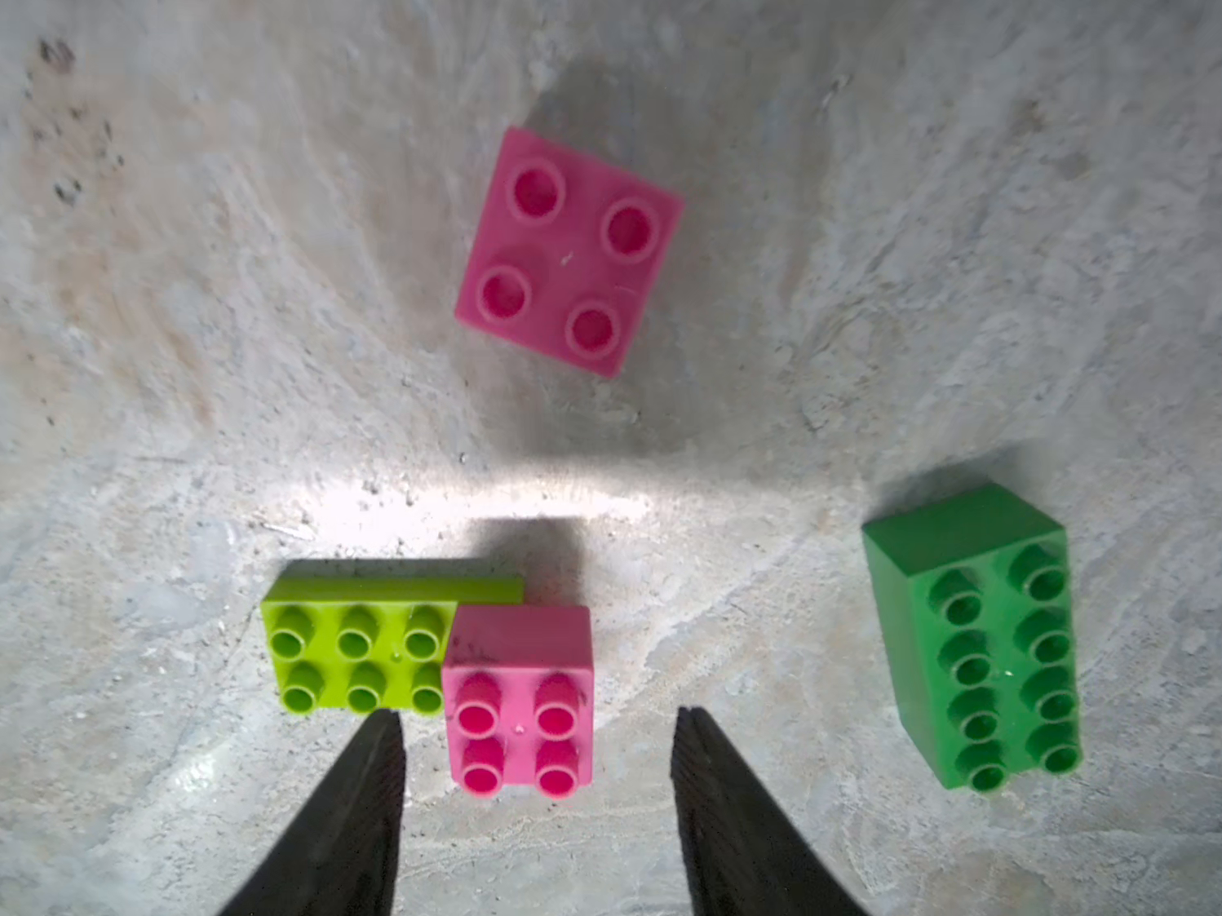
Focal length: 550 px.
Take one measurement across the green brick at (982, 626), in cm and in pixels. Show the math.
Real size ≈ 6.7 cm
Opposite edges: (956, 497), (1012, 774)
Size in the image = √((1012 - 956)² + (774 - 497)²) = 283 px
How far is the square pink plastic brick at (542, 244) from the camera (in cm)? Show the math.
Real size ≈ 3.1 cm
Opposite edges: (480, 221), (652, 286)
Size in the image = √((652 - 480)² + (286 - 221)²) = 184 px
Distance = focal length × real size / size in the image = 550 × 3.1 / 184 = 9.3 cm
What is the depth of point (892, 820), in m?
0.168
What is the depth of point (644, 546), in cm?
13.7
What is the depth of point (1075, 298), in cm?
11.6
